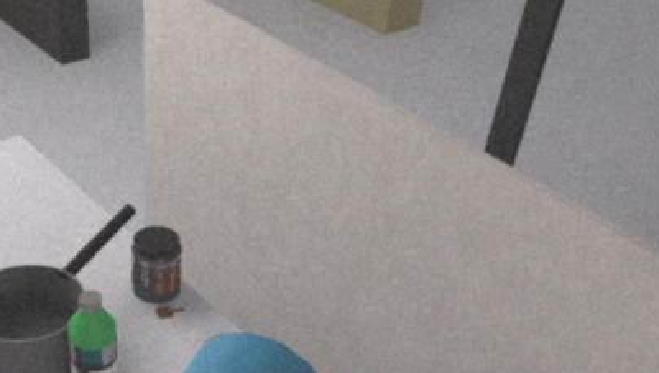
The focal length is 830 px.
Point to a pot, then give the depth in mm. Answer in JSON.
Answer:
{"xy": [28, 316], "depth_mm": 1251}

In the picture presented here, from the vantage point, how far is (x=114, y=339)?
1106mm

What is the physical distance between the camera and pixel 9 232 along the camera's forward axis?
4.682 ft

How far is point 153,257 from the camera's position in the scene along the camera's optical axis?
1.266m

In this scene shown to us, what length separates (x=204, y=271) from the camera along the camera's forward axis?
1.958m

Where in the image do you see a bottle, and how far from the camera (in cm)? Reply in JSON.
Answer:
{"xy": [92, 347], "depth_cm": 108.1}

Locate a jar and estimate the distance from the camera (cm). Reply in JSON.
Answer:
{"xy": [156, 265], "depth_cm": 127.1}

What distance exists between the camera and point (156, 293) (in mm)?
1301

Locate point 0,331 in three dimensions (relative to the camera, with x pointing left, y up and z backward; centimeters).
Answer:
(50.1, -21.9, -121.6)

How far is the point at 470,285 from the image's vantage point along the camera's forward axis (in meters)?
1.349

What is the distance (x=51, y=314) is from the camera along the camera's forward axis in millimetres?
1261

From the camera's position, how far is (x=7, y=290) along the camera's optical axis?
4.002 ft
